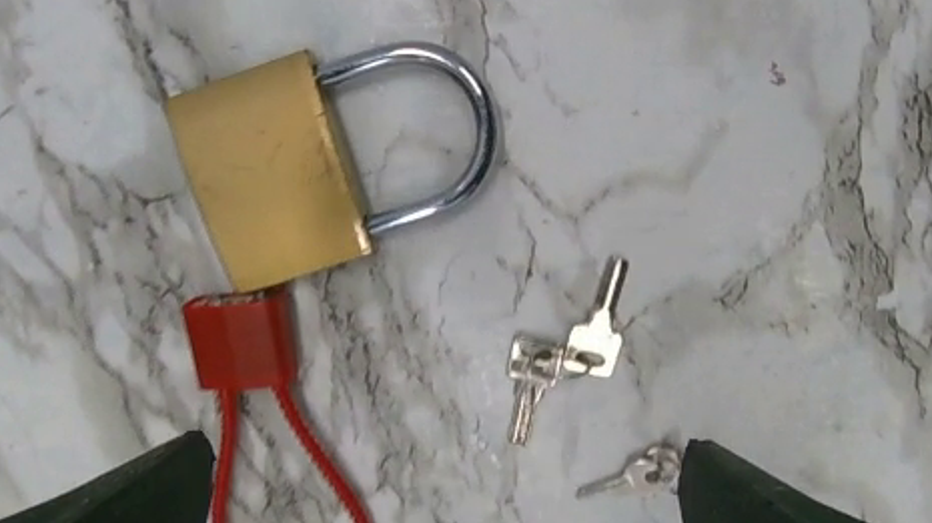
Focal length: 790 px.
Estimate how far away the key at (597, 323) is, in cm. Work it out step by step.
Actual size ≈ 4.0 cm
Endpoints: (589, 375), (608, 260)
Size in the image = sqrt((608 - 589)^2 + (375 - 260)^2) = 117 px
Distance = focal length * actual size / size in the image = 790 * 4.0 / 117 = 27.0 cm
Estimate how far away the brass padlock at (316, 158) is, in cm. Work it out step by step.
Actual size ≈ 9.9 cm
Endpoints: (200, 200), (489, 98)
Size in the image = sqrt((489 - 200)^2 + (200 - 98)^2) = 306 px
Distance = focal length * actual size / size in the image = 790 * 9.9 / 306 = 25.6 cm
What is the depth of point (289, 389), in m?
0.287
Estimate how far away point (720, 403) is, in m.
0.275
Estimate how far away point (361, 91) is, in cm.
25.6
